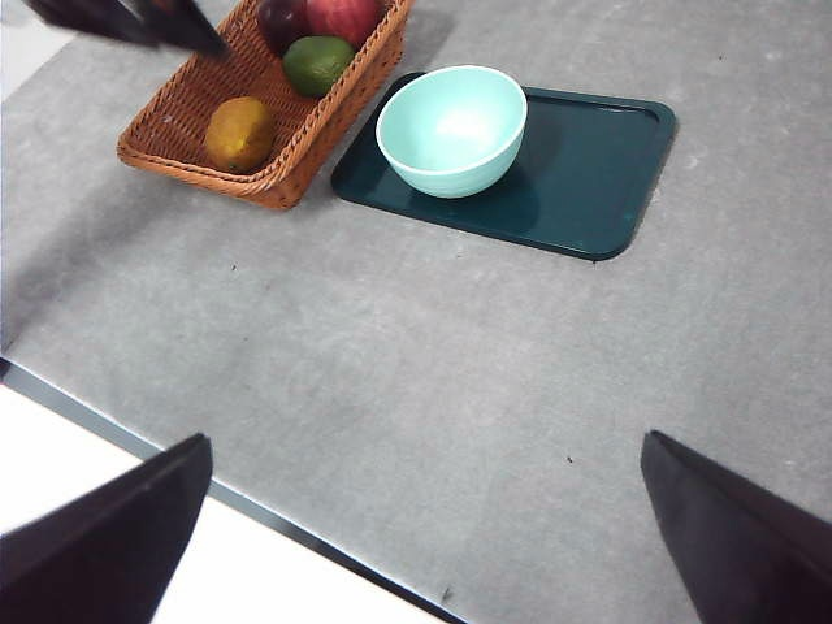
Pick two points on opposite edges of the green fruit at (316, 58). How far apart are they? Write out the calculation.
Physical span: about 6.0 cm
Edge pixels: (294, 88), (333, 37)
Span in pixels = sqrt((333 - 294)^2 + (88 - 37)^2) = 64 px
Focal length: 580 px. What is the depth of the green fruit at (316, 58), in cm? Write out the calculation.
Depth = focal length * physical span / span in pixels = 580 * 6.0 / 64 = 54.4 cm
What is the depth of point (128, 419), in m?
0.451
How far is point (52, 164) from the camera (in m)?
0.650
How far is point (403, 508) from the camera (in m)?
0.369
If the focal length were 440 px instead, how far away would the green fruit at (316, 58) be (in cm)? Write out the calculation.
Depth = focal length * physical span / span in pixels = 440 * 6.0 / 64 = 41.2 cm
